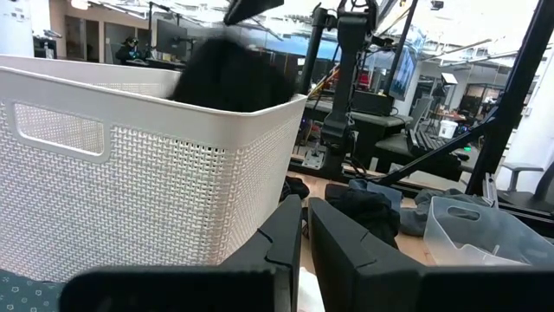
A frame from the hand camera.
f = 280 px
At what distance from the camera does the spot at <132, 254> appear, in m? No need to be exact. Number only.
Answer:
0.23
The spot at <335, 227> — depth, in m? No need to be exact. Number only.
Answer:
0.08
If I'm looking through this camera, how far away is the spot at <63, 148>, in m? No need to be exact. Number only.
Answer:
0.21
The spot at <196, 237> and the spot at <335, 227>: distance, in m? No need to be exact. Number only.
Answer:
0.16
Estimate how far from the lens the spot at <342, 42> is. [m] No need to be exact. Number only.
Answer:
0.64
